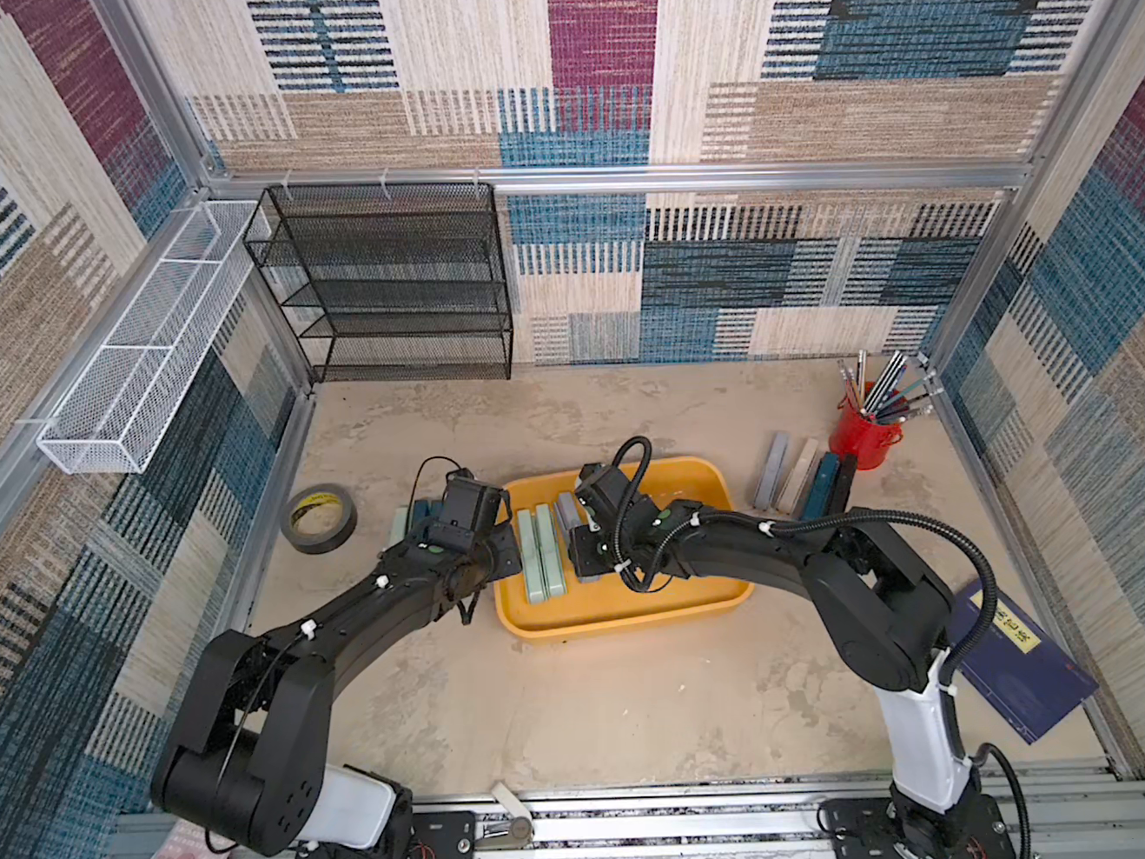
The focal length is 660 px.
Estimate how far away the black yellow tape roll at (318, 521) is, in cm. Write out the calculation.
Endpoints: (281, 521), (355, 521)
True size: about 11.6 cm
Apparent size = 355 - 281 = 74 px
Depth = focal length * true size / apparent size = 660 * 11.6 / 74 = 103.5 cm
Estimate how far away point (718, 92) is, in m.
0.882
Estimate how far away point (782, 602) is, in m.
0.940
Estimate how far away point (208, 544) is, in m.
0.965
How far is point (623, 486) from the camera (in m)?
0.766
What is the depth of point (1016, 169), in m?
0.959
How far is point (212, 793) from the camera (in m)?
0.431
